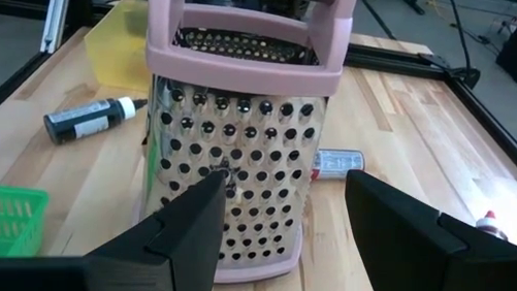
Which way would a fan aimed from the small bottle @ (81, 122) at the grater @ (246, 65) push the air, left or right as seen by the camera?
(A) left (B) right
B
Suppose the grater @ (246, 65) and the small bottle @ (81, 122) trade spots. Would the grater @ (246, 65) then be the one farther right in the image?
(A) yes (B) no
B
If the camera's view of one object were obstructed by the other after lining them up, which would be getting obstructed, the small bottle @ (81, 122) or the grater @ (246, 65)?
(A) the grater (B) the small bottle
B
